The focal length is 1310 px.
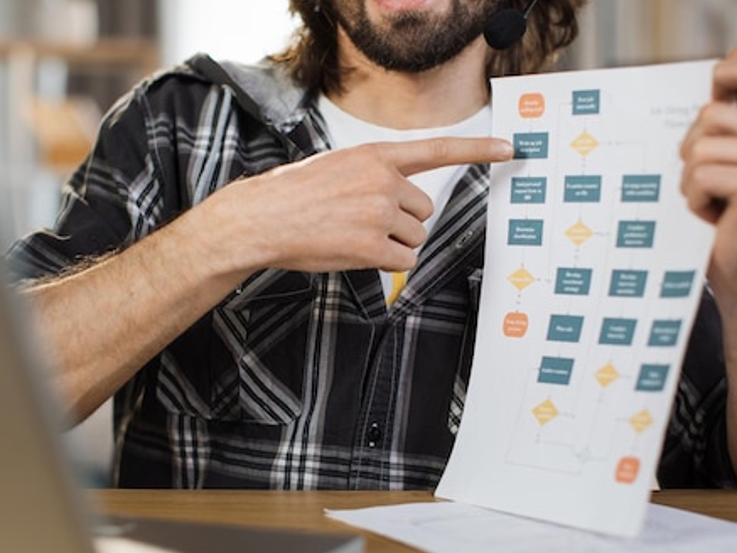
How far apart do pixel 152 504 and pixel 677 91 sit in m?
0.49

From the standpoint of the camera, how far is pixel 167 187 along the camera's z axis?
4.62ft

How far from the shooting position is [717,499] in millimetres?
1030

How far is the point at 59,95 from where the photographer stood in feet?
19.3

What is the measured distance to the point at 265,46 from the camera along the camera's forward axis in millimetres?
5482

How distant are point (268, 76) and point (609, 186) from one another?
0.61 m

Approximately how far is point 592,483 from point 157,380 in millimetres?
581

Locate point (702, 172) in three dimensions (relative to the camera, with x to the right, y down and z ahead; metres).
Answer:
(0.23, -0.07, 0.91)

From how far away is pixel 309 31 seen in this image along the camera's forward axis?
1.61 metres

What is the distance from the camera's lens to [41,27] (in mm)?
4830

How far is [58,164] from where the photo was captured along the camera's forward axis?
4844 mm

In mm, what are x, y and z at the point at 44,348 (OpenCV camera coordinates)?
(-289, 64, 1166)

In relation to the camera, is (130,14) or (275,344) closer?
(275,344)

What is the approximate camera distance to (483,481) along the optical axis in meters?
1.00

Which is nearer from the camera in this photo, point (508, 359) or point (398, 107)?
point (508, 359)

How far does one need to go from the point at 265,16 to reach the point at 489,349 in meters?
4.65

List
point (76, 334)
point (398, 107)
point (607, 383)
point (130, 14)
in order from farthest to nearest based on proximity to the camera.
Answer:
point (130, 14) > point (398, 107) > point (76, 334) > point (607, 383)

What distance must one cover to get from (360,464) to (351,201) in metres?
0.33

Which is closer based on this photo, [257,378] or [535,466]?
[535,466]

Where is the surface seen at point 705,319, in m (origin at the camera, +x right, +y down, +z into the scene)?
(0.34, 0.04, 1.33)

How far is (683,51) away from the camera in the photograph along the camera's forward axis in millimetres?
4039

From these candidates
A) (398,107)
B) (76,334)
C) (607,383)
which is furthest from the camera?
(398,107)

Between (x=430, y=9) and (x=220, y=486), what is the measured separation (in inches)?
22.2
